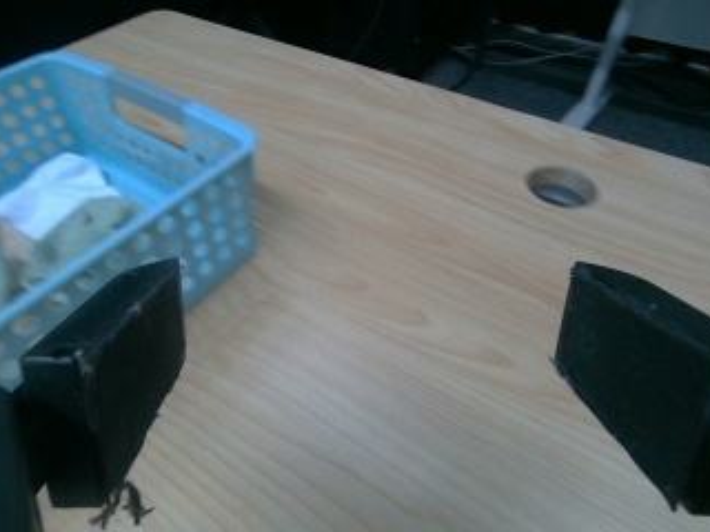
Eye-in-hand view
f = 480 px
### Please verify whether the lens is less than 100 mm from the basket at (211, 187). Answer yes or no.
no

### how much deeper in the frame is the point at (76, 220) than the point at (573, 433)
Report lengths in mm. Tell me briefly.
In this image, the point at (76, 220) is behind the point at (573, 433) by roughly 45 mm.

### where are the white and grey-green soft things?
inside the blue basket

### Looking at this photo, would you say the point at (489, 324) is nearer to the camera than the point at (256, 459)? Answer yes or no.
no

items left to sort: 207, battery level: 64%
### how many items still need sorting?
there are 207 items left to sort.

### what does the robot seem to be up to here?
maybe moving cloth items in or out of a container

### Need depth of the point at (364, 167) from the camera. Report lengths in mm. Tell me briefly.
The range from the camera to the point at (364, 167) is 381 mm.

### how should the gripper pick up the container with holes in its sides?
grip it by the rim or the handle opening and keep it level so nothing falls out.

